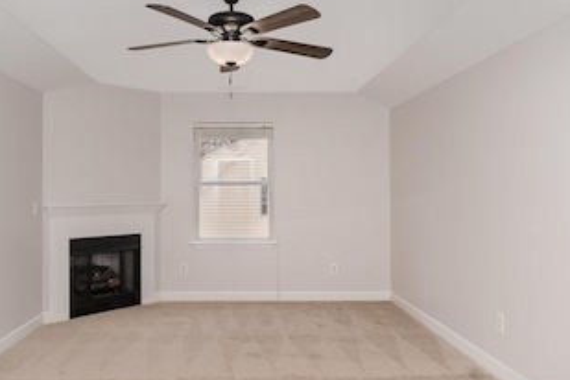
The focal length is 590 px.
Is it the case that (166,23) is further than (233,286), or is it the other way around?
(233,286)

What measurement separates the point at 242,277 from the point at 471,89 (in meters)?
3.44

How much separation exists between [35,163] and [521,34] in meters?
4.21

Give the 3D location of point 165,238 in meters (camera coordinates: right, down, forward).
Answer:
(-1.43, 0.58, 6.82)

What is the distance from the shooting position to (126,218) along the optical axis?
6.41m

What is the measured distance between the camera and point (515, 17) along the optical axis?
144 inches

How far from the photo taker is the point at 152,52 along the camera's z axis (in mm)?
4844

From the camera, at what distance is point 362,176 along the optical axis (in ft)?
23.2

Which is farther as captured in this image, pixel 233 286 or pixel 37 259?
pixel 233 286

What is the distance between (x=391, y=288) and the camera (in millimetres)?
7003

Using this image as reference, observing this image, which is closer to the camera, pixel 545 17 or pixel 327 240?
pixel 545 17

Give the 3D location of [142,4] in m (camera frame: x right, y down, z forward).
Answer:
(-0.89, -1.14, 3.59)

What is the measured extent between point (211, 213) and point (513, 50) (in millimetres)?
3955

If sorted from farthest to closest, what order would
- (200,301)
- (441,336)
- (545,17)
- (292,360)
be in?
(200,301)
(441,336)
(292,360)
(545,17)

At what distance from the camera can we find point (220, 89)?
6605mm

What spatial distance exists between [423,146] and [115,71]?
3071 mm

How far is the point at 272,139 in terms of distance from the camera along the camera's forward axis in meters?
7.01

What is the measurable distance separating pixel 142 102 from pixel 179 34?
2.50 meters

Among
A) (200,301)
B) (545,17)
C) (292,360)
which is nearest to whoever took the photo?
(545,17)

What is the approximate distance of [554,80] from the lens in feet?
11.7

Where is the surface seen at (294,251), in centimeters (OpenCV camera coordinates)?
(9, 73, 698)

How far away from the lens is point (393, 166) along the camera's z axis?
22.9ft

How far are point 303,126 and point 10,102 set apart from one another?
133 inches
